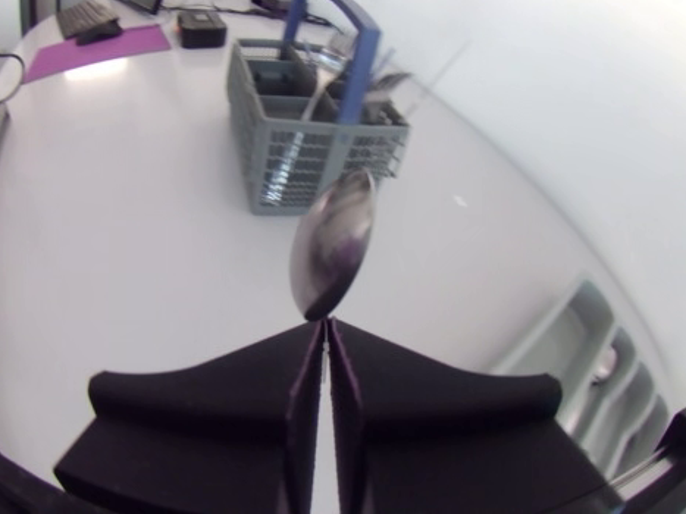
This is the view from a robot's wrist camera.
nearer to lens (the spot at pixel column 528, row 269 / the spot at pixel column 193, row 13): The spot at pixel column 528, row 269
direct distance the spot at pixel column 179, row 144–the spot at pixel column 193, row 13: 51.0 cm
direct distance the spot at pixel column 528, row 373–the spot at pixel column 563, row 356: 7.7 cm
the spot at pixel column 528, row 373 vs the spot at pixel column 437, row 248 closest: The spot at pixel column 528, row 373
